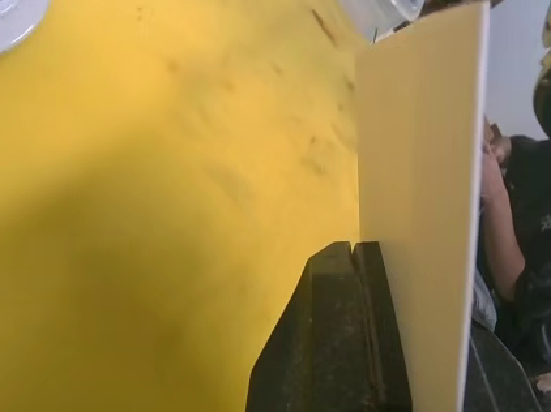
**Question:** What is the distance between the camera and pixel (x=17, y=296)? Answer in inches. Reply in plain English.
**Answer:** 4.4 inches or so.

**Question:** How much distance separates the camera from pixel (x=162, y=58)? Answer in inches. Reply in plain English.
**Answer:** Pixel (x=162, y=58) sits about 7.8 inches away.

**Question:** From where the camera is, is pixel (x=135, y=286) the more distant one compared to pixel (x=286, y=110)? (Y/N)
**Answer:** N

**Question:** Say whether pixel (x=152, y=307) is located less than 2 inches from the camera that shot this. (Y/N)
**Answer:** N

